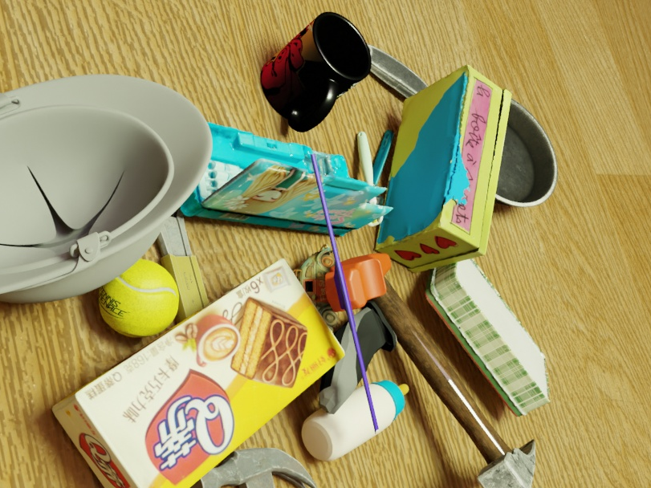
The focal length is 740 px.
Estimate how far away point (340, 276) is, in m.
0.694
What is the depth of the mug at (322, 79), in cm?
81.7
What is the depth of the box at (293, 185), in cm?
73.2
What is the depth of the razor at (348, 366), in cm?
73.8
